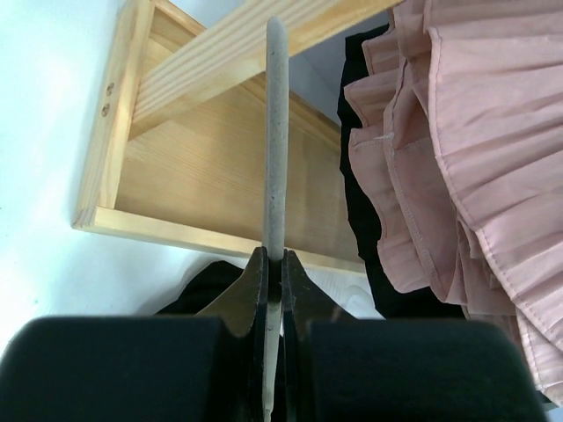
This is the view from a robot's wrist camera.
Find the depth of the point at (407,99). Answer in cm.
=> 31.5 centimetres
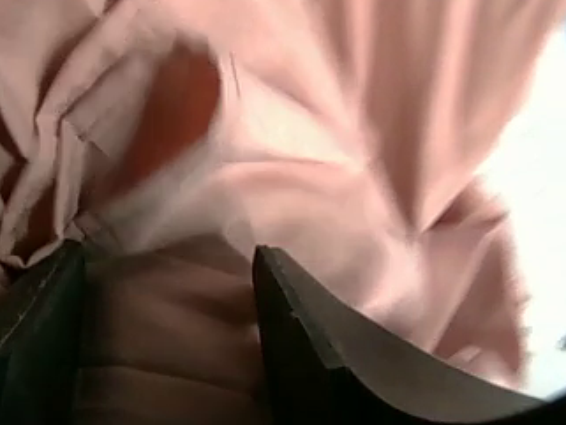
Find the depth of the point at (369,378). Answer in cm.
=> 8.1 centimetres
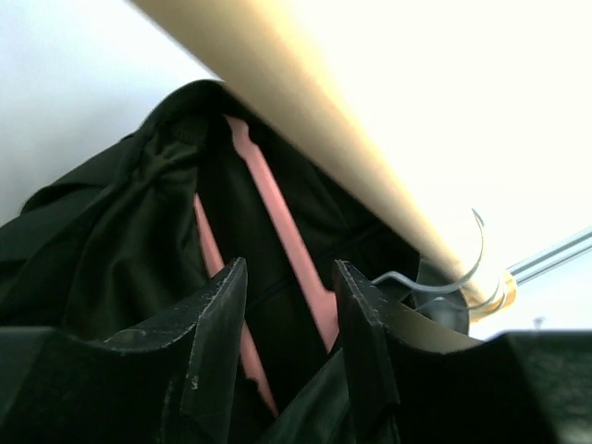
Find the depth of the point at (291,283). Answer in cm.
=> 20.7 centimetres
